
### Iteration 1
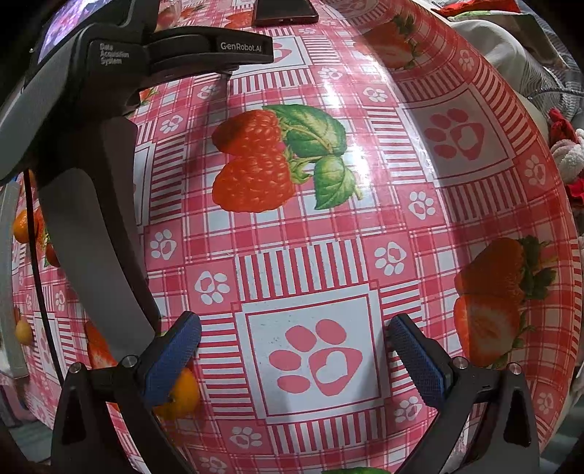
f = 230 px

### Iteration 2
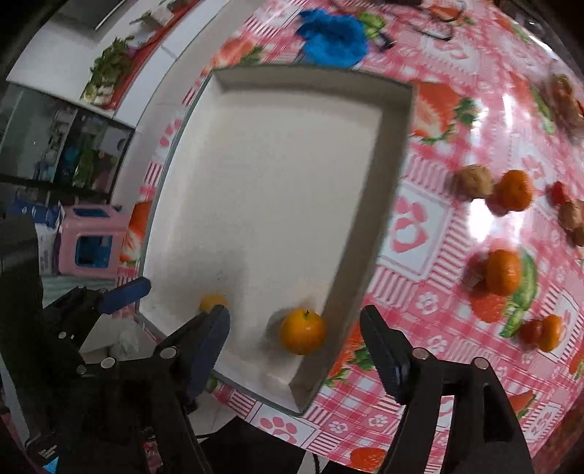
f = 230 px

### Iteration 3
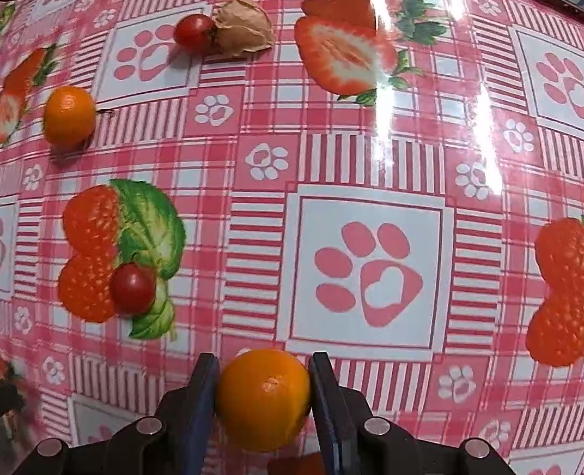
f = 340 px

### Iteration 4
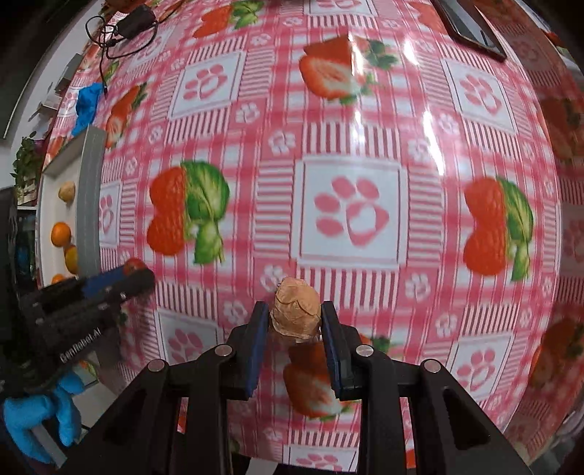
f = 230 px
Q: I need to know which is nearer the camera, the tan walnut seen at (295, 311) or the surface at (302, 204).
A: Looks like the tan walnut seen at (295, 311).
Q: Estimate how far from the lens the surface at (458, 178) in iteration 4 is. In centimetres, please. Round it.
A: Approximately 12 centimetres.
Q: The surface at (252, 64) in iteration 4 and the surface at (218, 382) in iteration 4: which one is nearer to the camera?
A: It's the surface at (218, 382) in iteration 4.
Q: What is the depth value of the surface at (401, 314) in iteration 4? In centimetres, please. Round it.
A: It's about 13 centimetres away.
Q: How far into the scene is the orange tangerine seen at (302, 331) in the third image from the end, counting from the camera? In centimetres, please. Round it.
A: 15 centimetres or so.
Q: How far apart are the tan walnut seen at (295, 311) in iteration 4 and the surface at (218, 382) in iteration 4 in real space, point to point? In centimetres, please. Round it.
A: Approximately 5 centimetres.
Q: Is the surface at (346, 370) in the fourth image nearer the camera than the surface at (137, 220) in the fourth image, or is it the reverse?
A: The surface at (346, 370) in the fourth image is closer.
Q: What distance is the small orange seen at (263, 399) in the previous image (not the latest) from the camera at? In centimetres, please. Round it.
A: About 9 centimetres from the camera.
